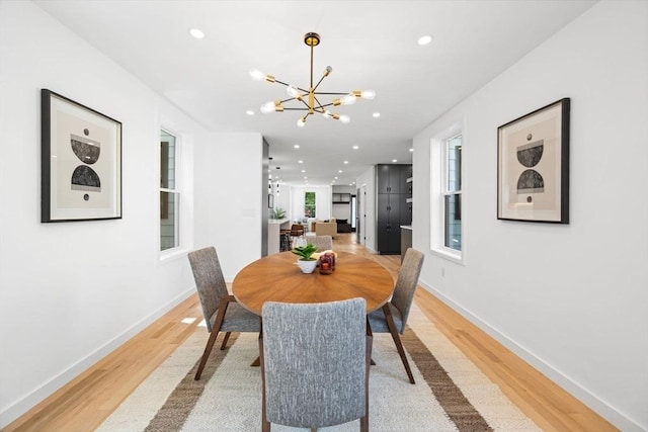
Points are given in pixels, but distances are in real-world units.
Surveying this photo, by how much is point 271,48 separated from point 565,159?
7.38 feet

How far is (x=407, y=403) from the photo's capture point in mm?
1803

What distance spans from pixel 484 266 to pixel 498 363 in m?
0.95

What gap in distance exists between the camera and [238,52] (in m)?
2.30

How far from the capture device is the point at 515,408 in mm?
1774

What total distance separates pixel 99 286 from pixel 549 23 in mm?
3848

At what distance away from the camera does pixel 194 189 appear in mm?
4164

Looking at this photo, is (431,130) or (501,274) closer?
(501,274)

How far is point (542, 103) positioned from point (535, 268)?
127 centimetres

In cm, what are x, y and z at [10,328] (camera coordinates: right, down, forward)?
(-179, 64, 166)

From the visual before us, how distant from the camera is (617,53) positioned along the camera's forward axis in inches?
65.6

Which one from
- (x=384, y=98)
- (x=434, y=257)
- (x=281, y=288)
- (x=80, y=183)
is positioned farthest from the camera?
(x=434, y=257)

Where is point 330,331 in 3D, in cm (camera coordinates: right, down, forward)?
(2, 43, 107)

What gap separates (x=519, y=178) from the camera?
2.40 metres

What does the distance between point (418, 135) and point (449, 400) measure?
3947 mm

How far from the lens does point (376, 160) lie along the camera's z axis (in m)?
7.34

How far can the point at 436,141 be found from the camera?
4273 millimetres

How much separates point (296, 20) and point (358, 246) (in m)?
8.45

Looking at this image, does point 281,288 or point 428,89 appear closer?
point 281,288

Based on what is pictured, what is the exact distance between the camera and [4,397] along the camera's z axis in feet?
5.29

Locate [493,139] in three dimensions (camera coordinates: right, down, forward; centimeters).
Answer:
(164, -74, 280)

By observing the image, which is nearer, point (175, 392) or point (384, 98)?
point (175, 392)

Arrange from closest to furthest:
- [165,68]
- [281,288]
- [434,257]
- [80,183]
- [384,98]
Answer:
[281,288] → [80,183] → [165,68] → [384,98] → [434,257]
